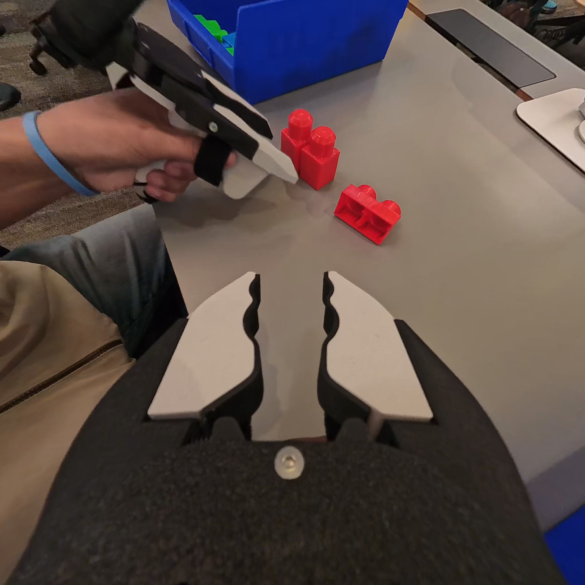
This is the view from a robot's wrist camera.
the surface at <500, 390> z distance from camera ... 218 mm
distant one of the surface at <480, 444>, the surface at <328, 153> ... the surface at <328, 153>
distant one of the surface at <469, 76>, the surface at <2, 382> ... the surface at <469, 76>
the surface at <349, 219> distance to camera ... 278 mm
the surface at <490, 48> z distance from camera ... 452 mm
